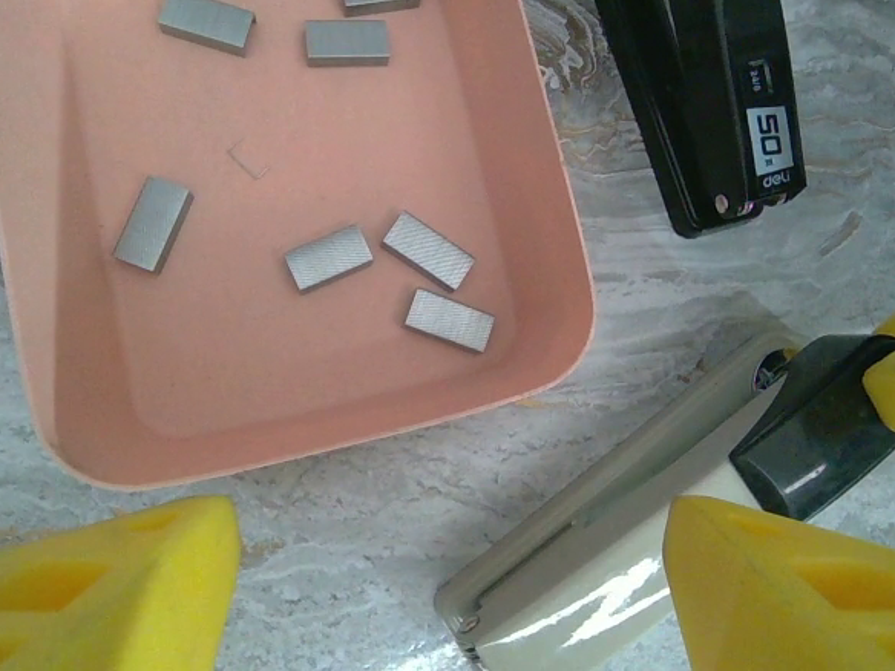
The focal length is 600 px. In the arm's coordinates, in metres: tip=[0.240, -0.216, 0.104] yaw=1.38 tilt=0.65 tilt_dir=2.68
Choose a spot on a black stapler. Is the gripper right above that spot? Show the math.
Black stapler: at (704, 74)
Where the gripper would land: (392, 474)
Error right in the picture ≈ 0.088 m
Error up in the picture ≈ 0.117 m
Picture right, in the arm's axes = (cos(yaw), sin(yaw)) = (cos(1.38), sin(1.38)) = (0.190, 0.982)
Picture up, in the arm's axes = (-sin(yaw), cos(yaw)) = (-0.982, 0.190)
Move = error right × picture right + error up × picture up = 0.088 × (0.190, 0.982) + 0.117 × (-0.982, 0.190) = (-0.098, 0.109) m
Target = tip + move = (0.240, -0.216) + (-0.098, 0.109) = (0.142, -0.107) m
Length of the move = √((-0.098)² + 0.109²) = 0.147 m
Lined up (within 0.02 m)? 0.147 ≥ 0.02, so no
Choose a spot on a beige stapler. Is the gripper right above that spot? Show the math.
Beige stapler: at (619, 533)
Where the gripper would land: (392, 474)
Error right in the picture ≈ 0.057 m
Error up in the picture ≈ -0.014 m
Picture right, in the arm's axes = (cos(yaw), sin(yaw)) = (cos(1.38), sin(1.38)) = (0.190, 0.982)
Picture up, in the arm's axes = (-sin(yaw), cos(yaw)) = (-0.982, 0.190)
Move = error right × picture right + error up × picture up = 0.057 × (0.190, 0.982) + (-0.014) × (-0.982, 0.190) = (0.025, 0.053) m
Target = tip + move = (0.240, -0.216) + (0.025, 0.053) = (0.265, -0.163) m
Length of the move = √(0.025² + 0.053²) = 0.059 m
Lined up (within 0.02 m)? 0.059 ≥ 0.02, so no
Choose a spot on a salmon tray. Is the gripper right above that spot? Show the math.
Salmon tray: at (252, 350)
Where the gripper would land: (392, 474)
Error right in the picture ≈ -0.042 m
Error up in the picture ≈ 0.036 m
Picture right, in the arm's axes = (cos(yaw), sin(yaw)) = (cos(1.38), sin(1.38)) = (0.190, 0.982)
Picture up, in the arm's axes = (-sin(yaw), cos(yaw)) = (-0.982, 0.190)
Move = error right × picture right + error up × picture up = -0.042 × (0.190, 0.982) + 0.036 × (-0.982, 0.190) = (-0.043, -0.034) m
Target = tip + move = (0.240, -0.216) + (-0.043, -0.034) = (0.197, -0.250) m
Length of the move = √((-0.043)² + (-0.034)²) = 0.055 m
Lined up (within 0.02 m)? 0.055 ≥ 0.02, so no
